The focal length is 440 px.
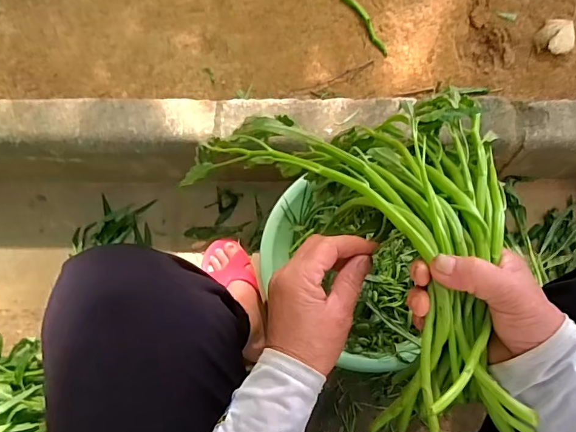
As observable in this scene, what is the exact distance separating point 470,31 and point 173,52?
0.576 metres

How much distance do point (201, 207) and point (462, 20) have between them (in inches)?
24.74

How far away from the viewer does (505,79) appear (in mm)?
818

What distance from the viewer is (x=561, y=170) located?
2.513 ft

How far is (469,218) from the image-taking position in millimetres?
304

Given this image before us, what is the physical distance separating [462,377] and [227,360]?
19.1 centimetres

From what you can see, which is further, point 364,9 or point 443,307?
point 364,9

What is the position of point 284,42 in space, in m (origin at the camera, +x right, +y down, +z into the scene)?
(0.001, -0.328, 0.896)

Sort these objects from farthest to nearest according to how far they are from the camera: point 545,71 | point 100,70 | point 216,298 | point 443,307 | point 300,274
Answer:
point 100,70 > point 545,71 > point 216,298 > point 300,274 > point 443,307

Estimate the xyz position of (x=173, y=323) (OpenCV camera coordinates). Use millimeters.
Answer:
(-86, 85, 339)

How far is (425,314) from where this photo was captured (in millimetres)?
283

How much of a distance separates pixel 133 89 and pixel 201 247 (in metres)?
0.322

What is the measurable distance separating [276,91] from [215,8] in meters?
0.229

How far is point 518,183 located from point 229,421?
736 millimetres

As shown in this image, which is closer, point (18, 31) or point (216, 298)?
point (216, 298)

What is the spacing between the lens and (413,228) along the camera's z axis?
30.2 cm

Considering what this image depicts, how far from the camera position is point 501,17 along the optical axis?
864 millimetres

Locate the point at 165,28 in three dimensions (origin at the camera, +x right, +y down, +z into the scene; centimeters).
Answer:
(-23.1, -35.5, 92.8)

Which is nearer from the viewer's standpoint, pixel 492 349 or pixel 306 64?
pixel 492 349

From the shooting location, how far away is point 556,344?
250mm

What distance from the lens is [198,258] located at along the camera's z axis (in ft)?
2.724

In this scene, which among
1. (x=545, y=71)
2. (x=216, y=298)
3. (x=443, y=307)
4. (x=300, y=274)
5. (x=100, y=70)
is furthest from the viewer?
(x=100, y=70)

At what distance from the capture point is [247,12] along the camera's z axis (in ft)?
3.049
